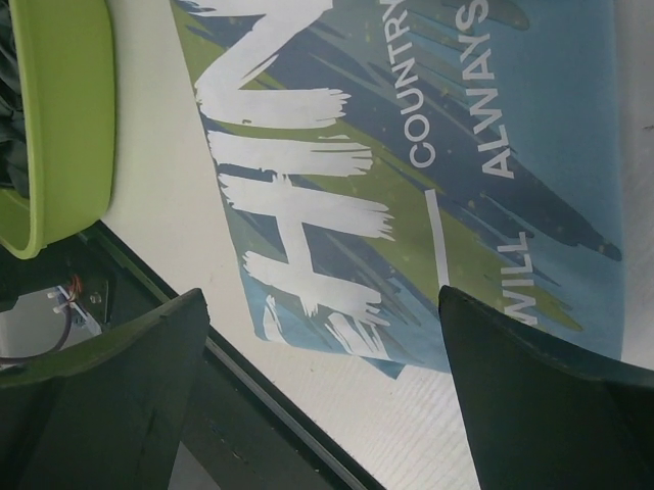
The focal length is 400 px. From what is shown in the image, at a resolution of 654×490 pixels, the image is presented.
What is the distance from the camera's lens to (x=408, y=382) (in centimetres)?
24.0

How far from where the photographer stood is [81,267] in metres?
0.46

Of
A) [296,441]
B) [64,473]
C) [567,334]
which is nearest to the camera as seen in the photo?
[64,473]

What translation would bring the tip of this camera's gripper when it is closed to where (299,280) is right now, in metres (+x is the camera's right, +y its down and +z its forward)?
(-0.015, 0.000, 0.080)

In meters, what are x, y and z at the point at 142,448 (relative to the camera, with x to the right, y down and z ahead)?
(-0.045, 0.049, 0.097)

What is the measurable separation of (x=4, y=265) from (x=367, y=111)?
1.394 feet

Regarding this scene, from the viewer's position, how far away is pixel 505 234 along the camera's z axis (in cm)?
16.4

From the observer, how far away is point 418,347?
0.638ft

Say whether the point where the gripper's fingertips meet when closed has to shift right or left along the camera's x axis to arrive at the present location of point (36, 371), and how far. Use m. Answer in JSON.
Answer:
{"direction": "left", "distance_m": 0.054}

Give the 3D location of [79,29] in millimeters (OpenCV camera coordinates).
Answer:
(-189, -169, 300)

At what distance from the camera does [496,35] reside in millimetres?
150

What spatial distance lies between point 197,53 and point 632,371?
0.26 meters

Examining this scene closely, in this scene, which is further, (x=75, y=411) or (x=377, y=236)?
(x=377, y=236)

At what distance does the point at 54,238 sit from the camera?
36.2cm

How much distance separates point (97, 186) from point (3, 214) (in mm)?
144

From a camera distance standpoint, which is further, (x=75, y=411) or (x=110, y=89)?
(x=110, y=89)

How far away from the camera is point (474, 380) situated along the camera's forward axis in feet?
0.38

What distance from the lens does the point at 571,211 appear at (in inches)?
5.79

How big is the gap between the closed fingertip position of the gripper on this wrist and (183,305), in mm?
50

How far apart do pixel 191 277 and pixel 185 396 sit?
23.7cm

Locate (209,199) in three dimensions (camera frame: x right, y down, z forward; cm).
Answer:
(-9.2, -4.0, 31.1)

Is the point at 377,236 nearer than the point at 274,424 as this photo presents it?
Yes

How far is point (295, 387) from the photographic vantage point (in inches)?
11.88

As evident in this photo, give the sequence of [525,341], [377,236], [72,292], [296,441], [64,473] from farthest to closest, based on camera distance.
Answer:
[72,292] → [296,441] → [377,236] → [525,341] → [64,473]

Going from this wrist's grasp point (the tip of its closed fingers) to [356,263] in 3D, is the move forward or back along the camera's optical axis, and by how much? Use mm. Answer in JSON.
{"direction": "forward", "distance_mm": 57}

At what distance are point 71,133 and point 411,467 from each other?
0.36m

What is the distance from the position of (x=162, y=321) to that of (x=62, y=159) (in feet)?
0.95
